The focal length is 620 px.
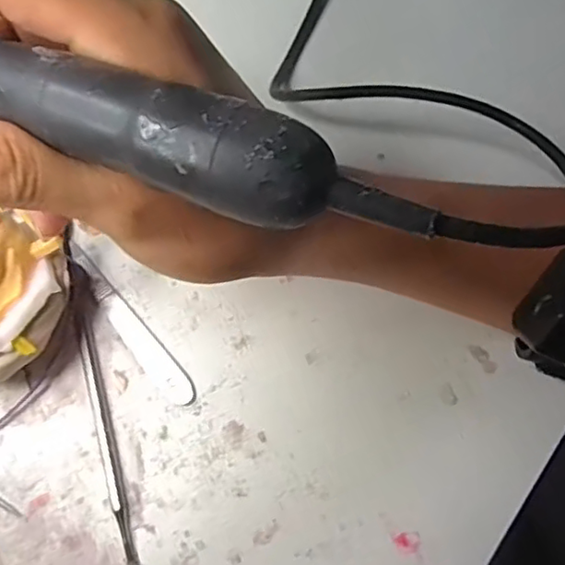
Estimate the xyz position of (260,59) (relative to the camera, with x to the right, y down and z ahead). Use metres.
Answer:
(-0.011, -0.121, 0.337)

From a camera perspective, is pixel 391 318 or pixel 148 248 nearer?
pixel 148 248

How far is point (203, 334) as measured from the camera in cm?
28.8

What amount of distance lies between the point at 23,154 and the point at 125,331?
0.14m

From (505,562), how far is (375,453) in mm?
172

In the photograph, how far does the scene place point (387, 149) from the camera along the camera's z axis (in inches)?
12.43

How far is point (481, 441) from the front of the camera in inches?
10.58

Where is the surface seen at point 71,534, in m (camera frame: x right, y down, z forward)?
(-0.087, 0.104, 0.262)

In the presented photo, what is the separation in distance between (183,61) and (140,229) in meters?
0.05

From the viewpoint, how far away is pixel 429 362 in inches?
10.92

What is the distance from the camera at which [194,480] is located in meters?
0.27

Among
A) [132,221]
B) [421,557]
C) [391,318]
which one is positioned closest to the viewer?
[132,221]

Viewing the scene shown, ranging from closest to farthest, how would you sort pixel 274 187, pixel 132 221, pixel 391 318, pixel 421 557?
pixel 274 187, pixel 132 221, pixel 421 557, pixel 391 318

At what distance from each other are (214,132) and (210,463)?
16.9 cm

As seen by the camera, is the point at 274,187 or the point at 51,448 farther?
the point at 51,448

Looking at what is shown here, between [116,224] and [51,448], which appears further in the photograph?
[51,448]

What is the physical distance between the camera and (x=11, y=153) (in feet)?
0.53

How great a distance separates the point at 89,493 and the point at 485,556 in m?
0.17

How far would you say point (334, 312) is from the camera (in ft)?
0.94

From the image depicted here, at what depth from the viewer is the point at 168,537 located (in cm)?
26.1

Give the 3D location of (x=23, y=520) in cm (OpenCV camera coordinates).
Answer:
(-10.8, 10.0, 26.6)

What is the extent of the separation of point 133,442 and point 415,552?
0.423ft

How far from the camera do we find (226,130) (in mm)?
143
